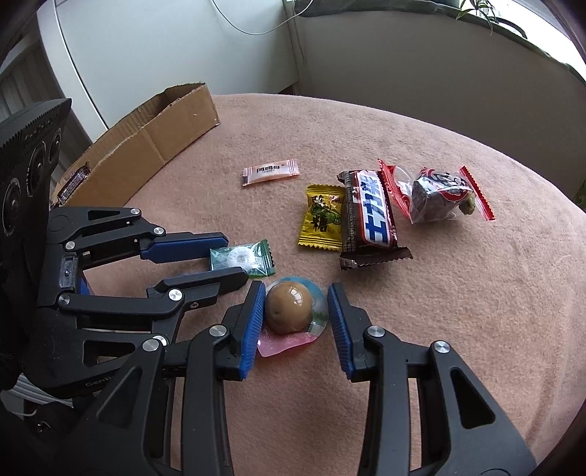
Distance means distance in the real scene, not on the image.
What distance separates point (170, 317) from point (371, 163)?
18.3cm

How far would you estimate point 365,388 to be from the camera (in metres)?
0.09

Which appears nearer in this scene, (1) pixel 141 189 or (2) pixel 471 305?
(2) pixel 471 305

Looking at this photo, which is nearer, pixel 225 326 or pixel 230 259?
pixel 225 326

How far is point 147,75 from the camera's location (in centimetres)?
29.3

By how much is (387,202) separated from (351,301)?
2.59 inches

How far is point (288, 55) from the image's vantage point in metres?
0.58

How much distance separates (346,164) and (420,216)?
0.08 metres

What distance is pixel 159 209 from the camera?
0.633ft

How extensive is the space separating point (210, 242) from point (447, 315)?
0.15m

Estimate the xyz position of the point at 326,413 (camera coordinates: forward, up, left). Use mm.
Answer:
(86, -91, -16)

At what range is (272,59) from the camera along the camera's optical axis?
0.54 metres

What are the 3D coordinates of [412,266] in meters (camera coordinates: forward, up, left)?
(0.125, -0.022, -0.073)

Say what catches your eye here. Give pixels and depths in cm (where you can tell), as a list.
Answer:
- clear jelly cup [289,307]
- candy [245,258]: 14.3 cm
- open cardboard box [154,128]: 20.0 cm
- bar [73,185]

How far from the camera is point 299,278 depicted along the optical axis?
13.2cm

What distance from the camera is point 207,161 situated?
0.735 ft

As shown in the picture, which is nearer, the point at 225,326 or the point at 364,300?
the point at 225,326

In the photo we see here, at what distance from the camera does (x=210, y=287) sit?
115 mm
